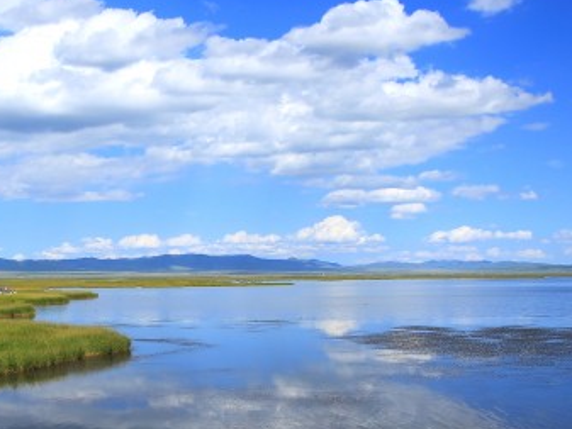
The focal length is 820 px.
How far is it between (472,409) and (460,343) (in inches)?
1040

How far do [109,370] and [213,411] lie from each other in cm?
1339

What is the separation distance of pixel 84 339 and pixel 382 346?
1934cm

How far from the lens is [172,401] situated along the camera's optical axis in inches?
1254

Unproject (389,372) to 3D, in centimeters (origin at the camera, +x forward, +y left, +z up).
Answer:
(4106, -494, -779)

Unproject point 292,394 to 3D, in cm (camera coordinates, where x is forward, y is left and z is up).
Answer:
(3388, -27, -746)

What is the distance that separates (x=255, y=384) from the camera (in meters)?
36.8

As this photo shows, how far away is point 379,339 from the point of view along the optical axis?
59.4 metres

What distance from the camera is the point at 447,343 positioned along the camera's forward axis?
186ft

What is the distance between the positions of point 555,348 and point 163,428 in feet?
110

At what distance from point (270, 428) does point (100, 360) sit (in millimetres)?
21674

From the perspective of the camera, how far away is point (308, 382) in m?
37.4

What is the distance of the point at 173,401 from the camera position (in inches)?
1254

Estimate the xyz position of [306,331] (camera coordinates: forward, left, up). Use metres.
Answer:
(66.50, -1.54, -9.48)

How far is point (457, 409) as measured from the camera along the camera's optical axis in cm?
3063

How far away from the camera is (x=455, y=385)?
36559 mm

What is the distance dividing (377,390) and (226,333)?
31.3 meters

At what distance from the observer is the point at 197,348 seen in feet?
173
